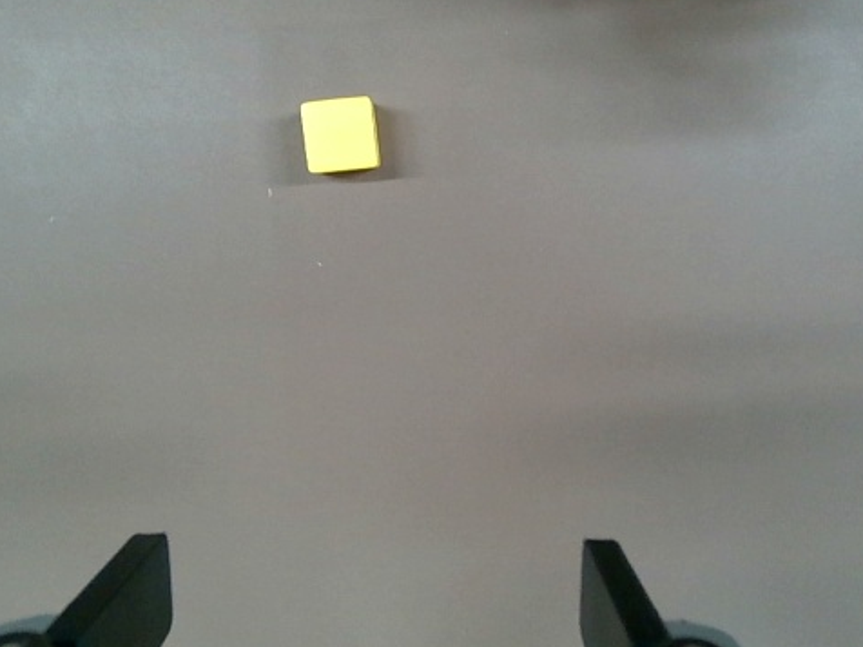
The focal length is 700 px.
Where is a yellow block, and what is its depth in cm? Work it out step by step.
Location: (341, 140)
Edge pixels: (336, 98), (344, 170)
Size in pixels = √((344 - 336)² + (170 - 98)²) = 72 px
Actual size ≈ 5.0 cm
Depth = focal length × actual size / size in pixels = 700 × 5.0 / 72 = 48.6 cm
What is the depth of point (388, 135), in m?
0.54
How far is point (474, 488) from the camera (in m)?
0.60
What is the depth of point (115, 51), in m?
0.53
